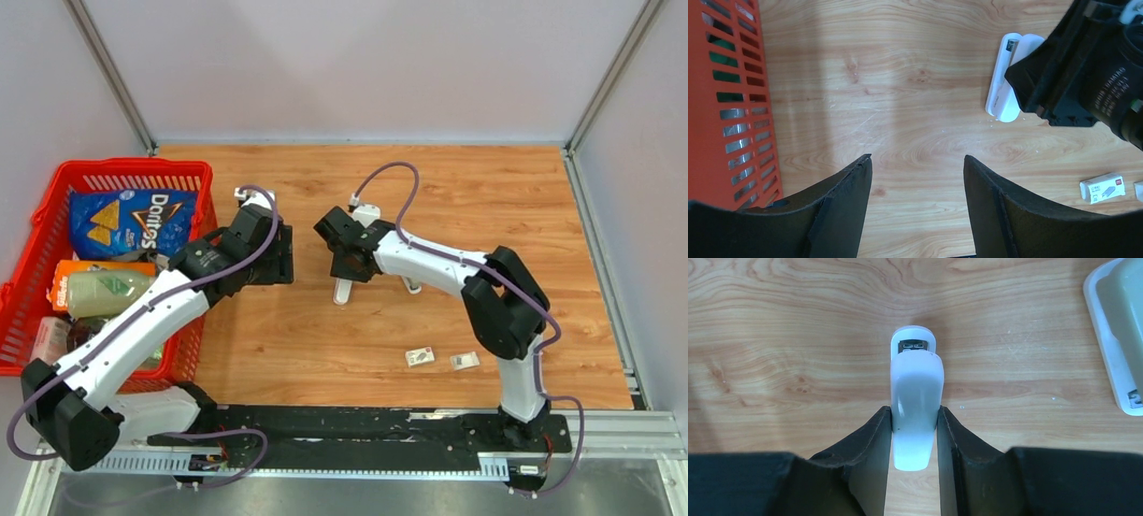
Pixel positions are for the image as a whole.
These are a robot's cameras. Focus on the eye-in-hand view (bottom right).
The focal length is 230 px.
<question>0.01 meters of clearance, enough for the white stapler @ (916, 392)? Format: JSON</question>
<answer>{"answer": false}</answer>
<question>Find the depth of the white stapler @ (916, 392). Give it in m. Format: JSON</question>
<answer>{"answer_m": 0.120}</answer>
